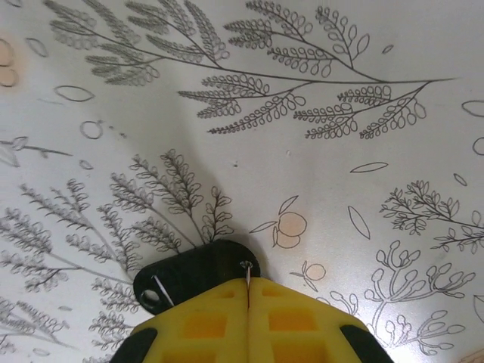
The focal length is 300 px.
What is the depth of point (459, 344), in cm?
10.9
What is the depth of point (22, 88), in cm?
8.6
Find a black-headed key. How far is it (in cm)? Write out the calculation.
Location: (190, 277)
Endpoints: (134, 296), (252, 253)
Size in the image = √((252 − 134)² + (296 − 253)²) = 126 px
True size ≈ 4.6 cm
Depth = focal length × true size ÷ size in the image = 300 × 4.6 ÷ 126 = 11.0 cm
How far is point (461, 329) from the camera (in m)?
0.107
